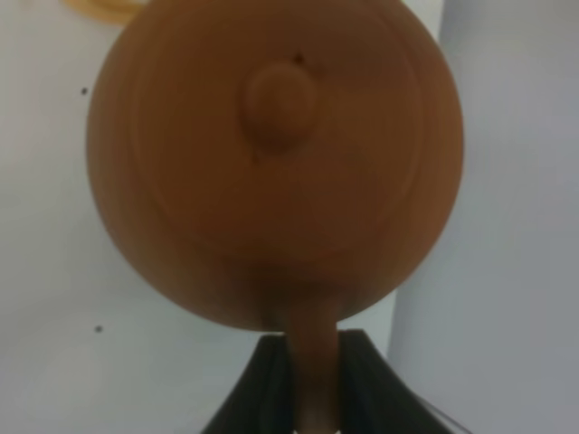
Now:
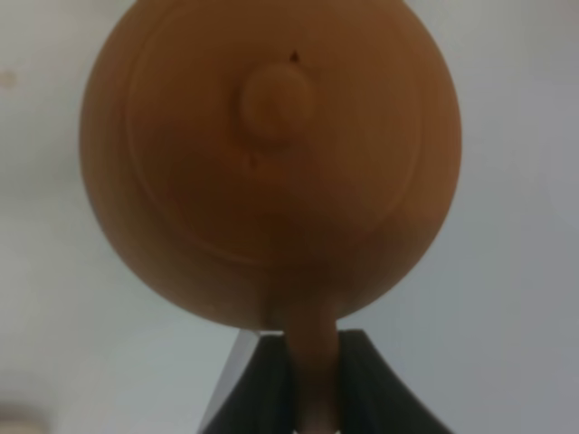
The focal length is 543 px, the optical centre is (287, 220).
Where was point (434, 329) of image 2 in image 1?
[573, 351]
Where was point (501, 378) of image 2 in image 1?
out of view
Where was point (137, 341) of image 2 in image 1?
hidden
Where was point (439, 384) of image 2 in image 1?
out of view
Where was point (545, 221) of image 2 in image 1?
out of view
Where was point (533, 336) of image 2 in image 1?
out of view
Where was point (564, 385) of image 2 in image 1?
out of view
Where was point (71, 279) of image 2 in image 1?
[204, 343]
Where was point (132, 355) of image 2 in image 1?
hidden
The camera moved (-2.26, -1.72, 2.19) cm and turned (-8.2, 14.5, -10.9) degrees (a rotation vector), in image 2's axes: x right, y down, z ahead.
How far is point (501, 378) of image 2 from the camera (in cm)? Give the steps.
Same point in image 1: out of view, so can't triangulate
Depth ≈ 33.6 cm
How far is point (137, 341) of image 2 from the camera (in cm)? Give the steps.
Same point in image 1: hidden, so can't triangulate
Depth ≈ 30.1 cm
